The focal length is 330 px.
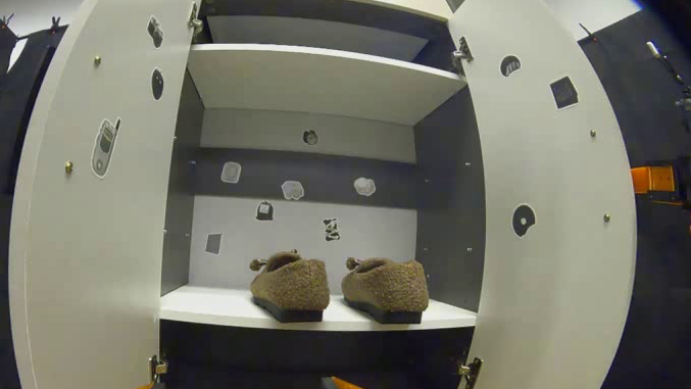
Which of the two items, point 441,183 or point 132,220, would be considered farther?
point 441,183

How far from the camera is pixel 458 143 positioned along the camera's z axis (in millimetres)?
603

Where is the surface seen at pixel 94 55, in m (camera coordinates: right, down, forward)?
(-0.167, -0.127, 0.167)

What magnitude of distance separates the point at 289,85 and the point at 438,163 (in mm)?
350

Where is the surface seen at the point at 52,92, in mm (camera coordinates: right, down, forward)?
(-162, -80, 127)

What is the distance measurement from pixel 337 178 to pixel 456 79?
14.14 inches

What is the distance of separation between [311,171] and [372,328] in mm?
428

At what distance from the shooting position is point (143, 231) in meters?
0.294

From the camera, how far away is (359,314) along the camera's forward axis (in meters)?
0.435

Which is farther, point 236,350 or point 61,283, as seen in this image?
point 236,350

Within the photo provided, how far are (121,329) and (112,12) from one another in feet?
1.086

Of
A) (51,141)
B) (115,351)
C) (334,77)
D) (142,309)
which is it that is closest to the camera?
(51,141)

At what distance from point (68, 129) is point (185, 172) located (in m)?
0.421

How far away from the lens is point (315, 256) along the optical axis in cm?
69.6

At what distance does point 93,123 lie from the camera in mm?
181

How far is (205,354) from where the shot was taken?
1.857 feet

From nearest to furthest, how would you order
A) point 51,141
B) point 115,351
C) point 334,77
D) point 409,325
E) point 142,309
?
point 51,141
point 115,351
point 142,309
point 409,325
point 334,77

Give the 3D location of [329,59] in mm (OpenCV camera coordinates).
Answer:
(-12, -265, 528)

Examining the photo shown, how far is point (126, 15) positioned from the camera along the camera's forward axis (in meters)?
0.203

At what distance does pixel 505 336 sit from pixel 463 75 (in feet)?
1.647

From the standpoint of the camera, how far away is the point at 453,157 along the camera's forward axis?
621 millimetres

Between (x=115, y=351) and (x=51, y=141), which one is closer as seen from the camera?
(x=51, y=141)

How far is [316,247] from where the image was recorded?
700 millimetres
